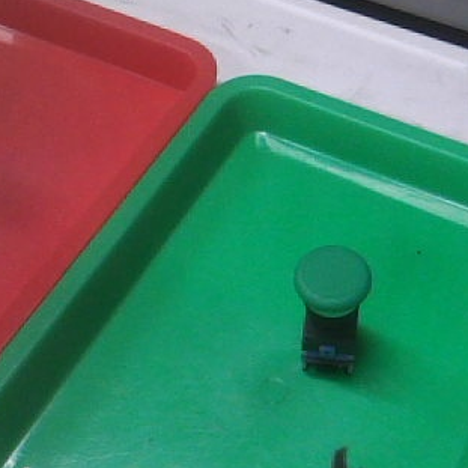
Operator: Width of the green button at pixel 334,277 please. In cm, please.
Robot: 3.6
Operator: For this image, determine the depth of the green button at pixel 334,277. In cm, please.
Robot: 35.9
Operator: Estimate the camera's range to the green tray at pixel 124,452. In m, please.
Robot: 0.390
